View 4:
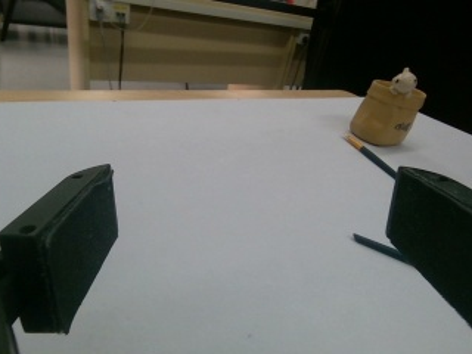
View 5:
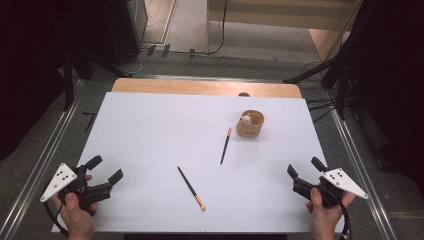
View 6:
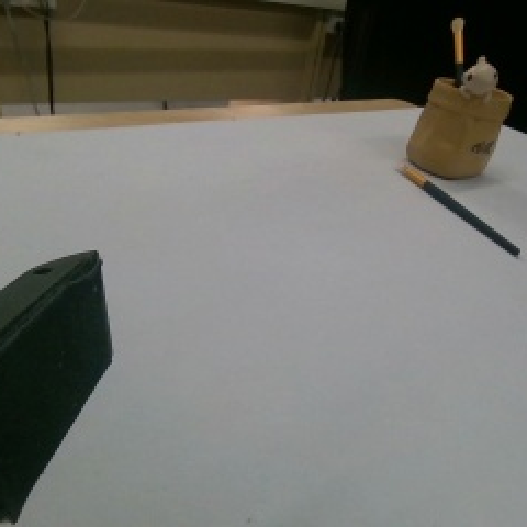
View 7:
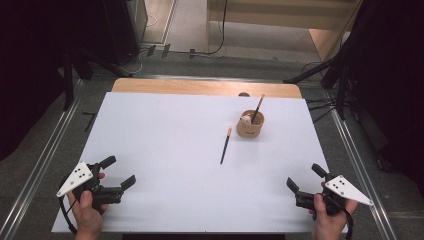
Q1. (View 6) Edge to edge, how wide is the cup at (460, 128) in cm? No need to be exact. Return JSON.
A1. {"value_cm": 7}

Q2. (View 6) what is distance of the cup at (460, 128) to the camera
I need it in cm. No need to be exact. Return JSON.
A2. {"value_cm": 42}

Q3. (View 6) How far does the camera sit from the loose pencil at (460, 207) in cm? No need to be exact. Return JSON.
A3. {"value_cm": 38}

